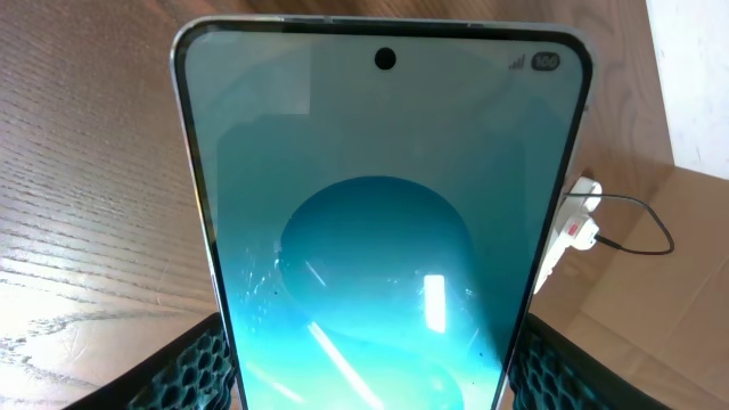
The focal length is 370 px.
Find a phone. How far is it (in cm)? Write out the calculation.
Location: (381, 130)
Endpoints: (201, 212), (554, 212)
Size in pixels = 554 − 201 = 353 px
Physical size ≈ 7.1 cm
Depth = focal length × physical size ÷ size in pixels = 370 × 7.1 ÷ 353 = 7.4 cm
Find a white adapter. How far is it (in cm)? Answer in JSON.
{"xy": [573, 232], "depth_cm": 55.3}
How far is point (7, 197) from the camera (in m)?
0.19
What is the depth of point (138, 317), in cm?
25.8
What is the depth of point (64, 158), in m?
0.20
